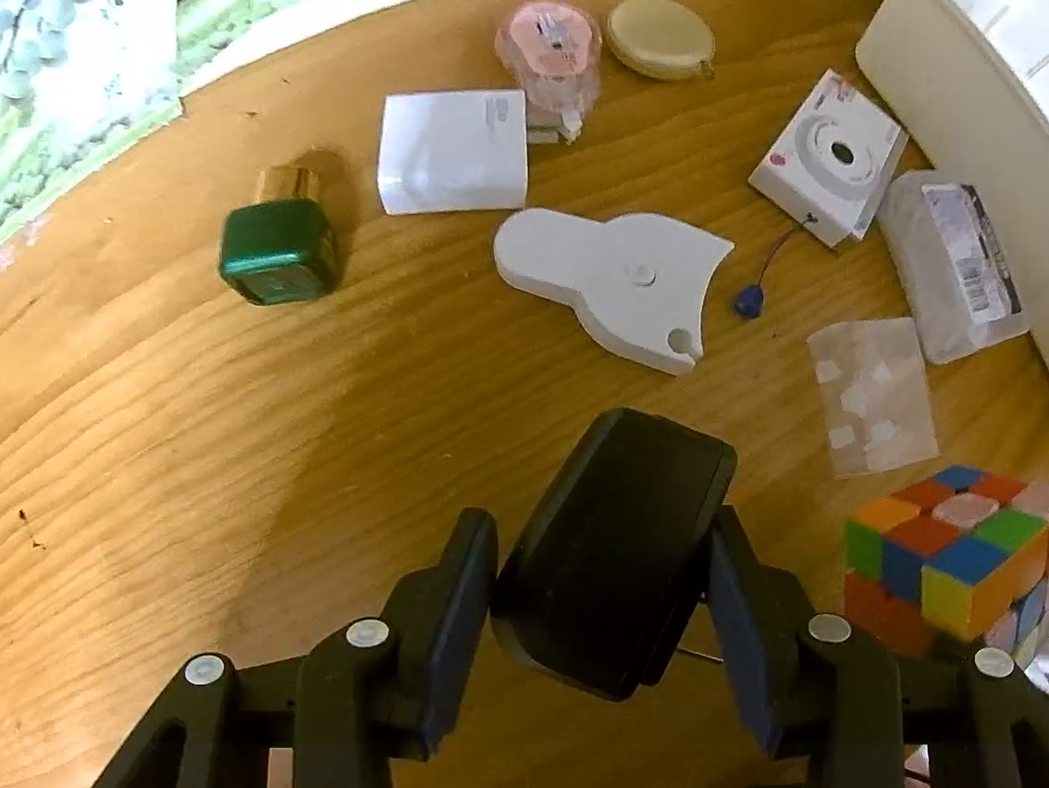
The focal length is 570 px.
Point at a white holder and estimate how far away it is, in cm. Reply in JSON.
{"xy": [635, 277], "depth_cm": 19.9}
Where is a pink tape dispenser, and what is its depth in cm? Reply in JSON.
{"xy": [548, 43], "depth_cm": 21.9}
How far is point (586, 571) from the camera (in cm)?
10.1
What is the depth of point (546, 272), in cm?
19.7
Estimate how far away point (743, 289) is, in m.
0.228
